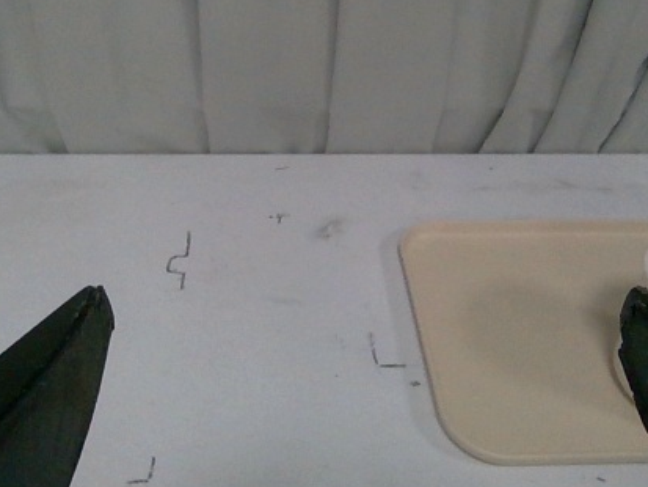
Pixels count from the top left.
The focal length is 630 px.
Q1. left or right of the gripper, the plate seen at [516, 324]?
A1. right

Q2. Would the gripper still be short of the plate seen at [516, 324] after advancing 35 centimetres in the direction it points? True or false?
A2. false

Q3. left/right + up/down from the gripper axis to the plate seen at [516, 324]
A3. 14.8 centimetres to the right; 25.2 centimetres down

